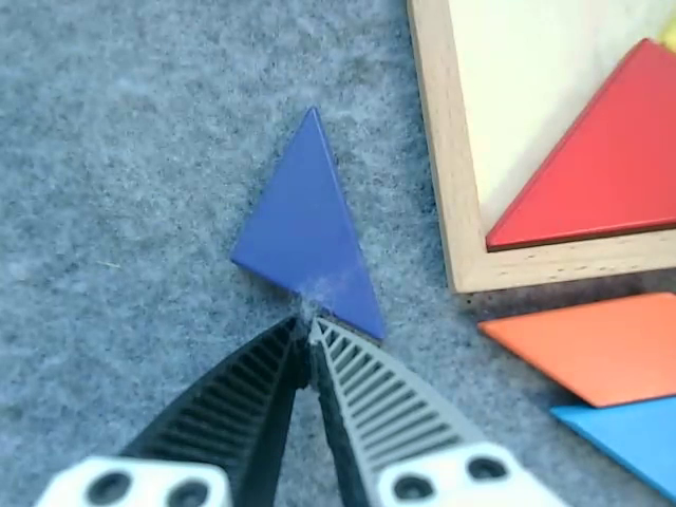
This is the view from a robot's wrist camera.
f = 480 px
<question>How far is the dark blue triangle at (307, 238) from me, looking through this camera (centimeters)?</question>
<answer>The dark blue triangle at (307, 238) sits about 12.1 cm away.</answer>
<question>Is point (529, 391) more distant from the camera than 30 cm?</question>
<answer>Nope.</answer>
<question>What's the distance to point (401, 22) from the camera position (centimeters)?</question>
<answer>It's 13.3 cm away.</answer>
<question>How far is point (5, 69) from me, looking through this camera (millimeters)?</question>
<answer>Maybe 139 mm.</answer>
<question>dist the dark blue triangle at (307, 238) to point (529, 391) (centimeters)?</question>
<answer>Roughly 7.0 cm in a straight line.</answer>
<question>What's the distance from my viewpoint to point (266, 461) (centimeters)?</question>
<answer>9.2 cm.</answer>
